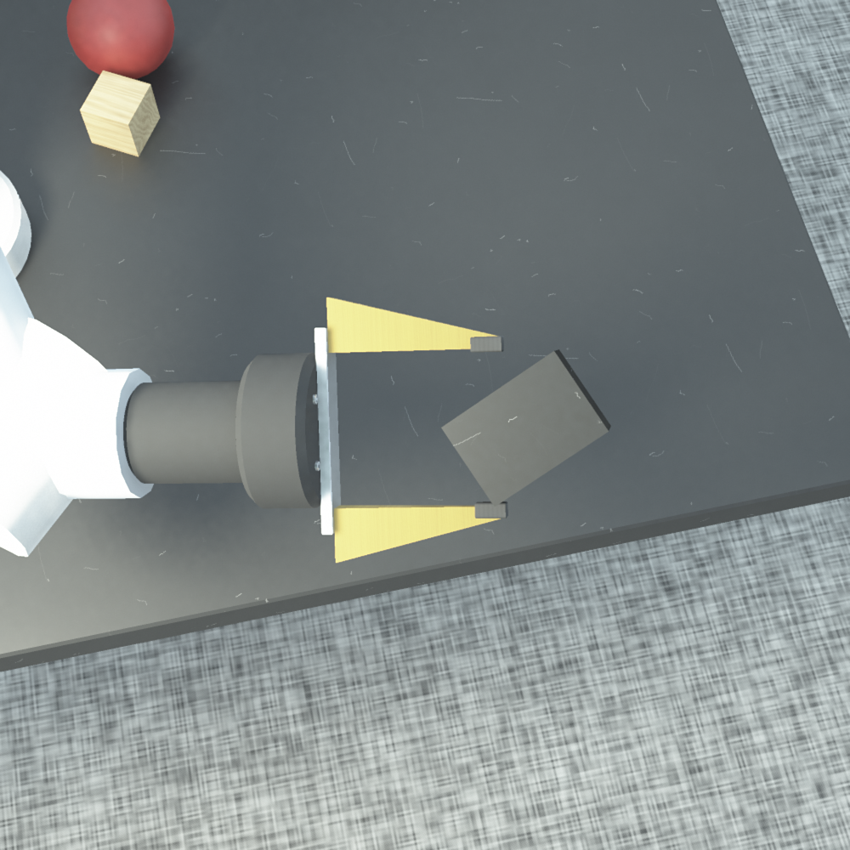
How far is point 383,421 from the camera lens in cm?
92.7

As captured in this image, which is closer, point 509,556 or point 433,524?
point 433,524

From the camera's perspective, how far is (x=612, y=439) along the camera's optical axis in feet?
3.017

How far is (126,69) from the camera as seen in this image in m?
1.014

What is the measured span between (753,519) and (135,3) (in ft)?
3.618

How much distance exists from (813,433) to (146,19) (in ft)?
1.801

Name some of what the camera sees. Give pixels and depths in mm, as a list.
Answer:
- cube (120, 113): 991 mm

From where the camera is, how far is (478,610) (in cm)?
174.7

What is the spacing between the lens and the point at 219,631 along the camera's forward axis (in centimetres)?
173.9

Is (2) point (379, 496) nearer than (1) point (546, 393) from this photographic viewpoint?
No

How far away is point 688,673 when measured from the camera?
5.611ft

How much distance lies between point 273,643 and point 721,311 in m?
0.933

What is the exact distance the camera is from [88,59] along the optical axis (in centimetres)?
101.1

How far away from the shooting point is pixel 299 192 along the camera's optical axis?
1006mm

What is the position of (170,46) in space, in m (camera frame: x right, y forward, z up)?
(-0.188, 1.032, 0.280)

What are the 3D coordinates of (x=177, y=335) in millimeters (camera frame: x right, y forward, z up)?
(-170, 956, 62)

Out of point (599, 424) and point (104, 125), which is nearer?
point (599, 424)

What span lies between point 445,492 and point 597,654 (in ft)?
2.870
